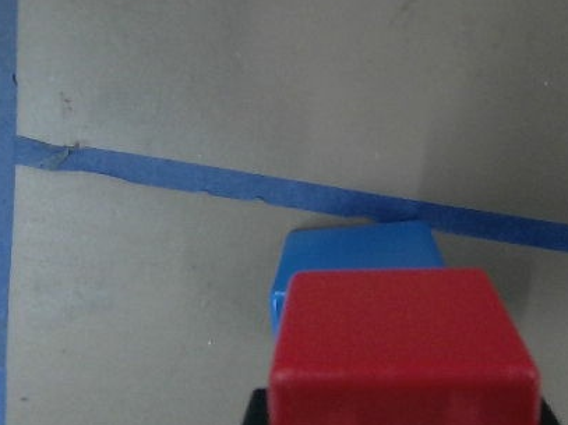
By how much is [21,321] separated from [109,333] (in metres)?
0.03

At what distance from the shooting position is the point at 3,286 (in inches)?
9.37

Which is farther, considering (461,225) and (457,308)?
(461,225)

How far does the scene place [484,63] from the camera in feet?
0.65

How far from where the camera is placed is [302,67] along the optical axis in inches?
8.08

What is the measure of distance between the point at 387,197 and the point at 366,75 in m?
0.04

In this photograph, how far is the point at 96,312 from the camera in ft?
0.78

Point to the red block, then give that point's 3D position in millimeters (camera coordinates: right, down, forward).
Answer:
[398,371], at (22, 30, 122)

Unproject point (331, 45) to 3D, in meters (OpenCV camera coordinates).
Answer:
(0.015, -0.053, 0.202)

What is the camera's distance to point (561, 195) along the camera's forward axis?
0.21m

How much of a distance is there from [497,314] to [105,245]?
142 mm

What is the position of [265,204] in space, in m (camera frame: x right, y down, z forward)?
(-0.006, -0.003, 0.220)

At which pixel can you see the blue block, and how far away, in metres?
(356, 252), 0.195 metres

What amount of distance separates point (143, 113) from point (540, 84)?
128 millimetres

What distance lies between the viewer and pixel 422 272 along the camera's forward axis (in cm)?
16.0

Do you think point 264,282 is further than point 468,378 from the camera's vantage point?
Yes

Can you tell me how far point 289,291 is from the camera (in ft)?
0.51

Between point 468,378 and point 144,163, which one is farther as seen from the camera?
point 144,163

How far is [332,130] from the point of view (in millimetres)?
210
